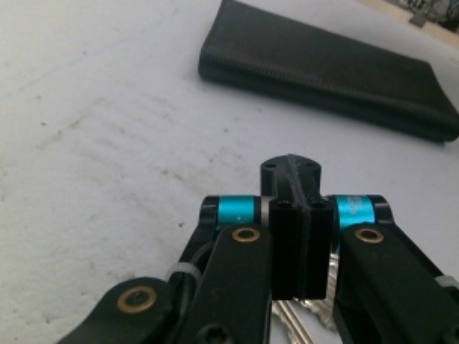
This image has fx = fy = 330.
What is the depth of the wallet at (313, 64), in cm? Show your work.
True span ≈ 18.5 cm
Edges: (206, 36), (448, 101)
Span in the image = √((448 − 206)² + (101 − 36)²) = 251 px
Distance from the camera = focal length × true span / span in the image = 330 × 18.5 / 251 = 24.3 cm
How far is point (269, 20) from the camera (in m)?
0.258
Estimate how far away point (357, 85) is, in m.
0.228
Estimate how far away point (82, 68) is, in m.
0.198
